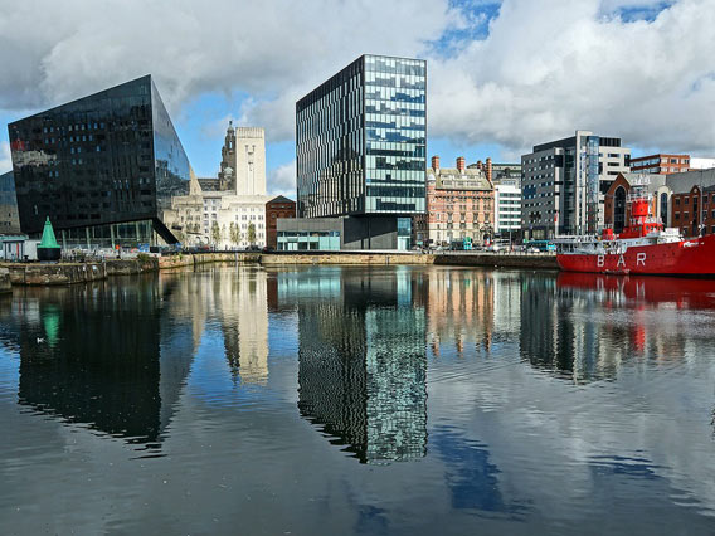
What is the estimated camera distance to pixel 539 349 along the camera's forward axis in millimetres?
26043

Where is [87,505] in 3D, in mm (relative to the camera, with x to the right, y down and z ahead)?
(-5277, 4644, 11524)

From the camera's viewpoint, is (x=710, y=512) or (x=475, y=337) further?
(x=475, y=337)

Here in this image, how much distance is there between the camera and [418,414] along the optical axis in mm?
16615

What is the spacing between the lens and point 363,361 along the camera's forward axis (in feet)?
78.1

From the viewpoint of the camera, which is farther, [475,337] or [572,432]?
[475,337]

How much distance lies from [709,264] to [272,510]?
71.6 meters

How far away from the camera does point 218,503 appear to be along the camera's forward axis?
37.5ft

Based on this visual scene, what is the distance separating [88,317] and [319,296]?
19.8 metres

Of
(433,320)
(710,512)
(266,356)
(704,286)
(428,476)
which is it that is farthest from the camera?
(704,286)

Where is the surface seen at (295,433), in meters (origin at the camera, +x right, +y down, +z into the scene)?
(-1.61, 4.30, 15.15)

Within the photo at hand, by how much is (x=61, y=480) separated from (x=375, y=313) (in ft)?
91.1

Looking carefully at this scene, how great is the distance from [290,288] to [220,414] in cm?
4430

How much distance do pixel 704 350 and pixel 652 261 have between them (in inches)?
2177

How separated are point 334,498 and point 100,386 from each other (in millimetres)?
11889

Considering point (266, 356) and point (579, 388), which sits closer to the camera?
point (579, 388)

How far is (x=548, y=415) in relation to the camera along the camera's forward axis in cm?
1610

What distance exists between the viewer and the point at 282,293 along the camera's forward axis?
181 feet

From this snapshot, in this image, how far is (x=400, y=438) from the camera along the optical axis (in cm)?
1468

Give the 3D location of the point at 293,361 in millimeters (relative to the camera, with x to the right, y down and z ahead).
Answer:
(-2586, 3830, 23809)

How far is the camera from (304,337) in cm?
2988

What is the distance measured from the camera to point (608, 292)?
2150 inches

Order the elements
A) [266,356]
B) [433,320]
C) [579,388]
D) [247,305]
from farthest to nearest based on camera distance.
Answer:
[247,305] → [433,320] → [266,356] → [579,388]
